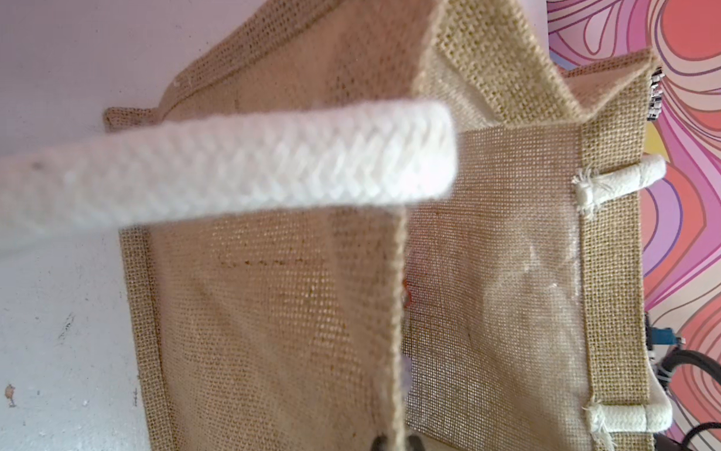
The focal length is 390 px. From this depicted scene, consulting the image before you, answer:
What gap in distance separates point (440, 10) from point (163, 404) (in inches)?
10.47

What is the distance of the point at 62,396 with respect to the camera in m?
0.23

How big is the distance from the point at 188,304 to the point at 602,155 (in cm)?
23.5

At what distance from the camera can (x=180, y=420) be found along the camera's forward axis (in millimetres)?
239

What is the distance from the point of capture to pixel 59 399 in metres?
0.22

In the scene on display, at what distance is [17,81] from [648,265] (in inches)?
33.51

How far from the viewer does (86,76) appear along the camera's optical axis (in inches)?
9.40

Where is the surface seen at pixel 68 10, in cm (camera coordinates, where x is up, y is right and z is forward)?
(11.0, -16.0, 23.5)

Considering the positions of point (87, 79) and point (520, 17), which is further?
point (87, 79)

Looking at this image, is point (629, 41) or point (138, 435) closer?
point (138, 435)

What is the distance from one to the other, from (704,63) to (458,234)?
65.8 cm

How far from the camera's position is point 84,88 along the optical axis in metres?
0.24

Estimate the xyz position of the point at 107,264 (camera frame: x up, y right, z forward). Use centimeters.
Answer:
(-2.2, -14.7, 24.2)

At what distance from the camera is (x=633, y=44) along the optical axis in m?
0.69

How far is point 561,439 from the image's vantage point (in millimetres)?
216

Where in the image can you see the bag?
[277,319]

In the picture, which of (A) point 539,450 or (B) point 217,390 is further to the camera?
(A) point 539,450

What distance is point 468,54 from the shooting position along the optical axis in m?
0.12
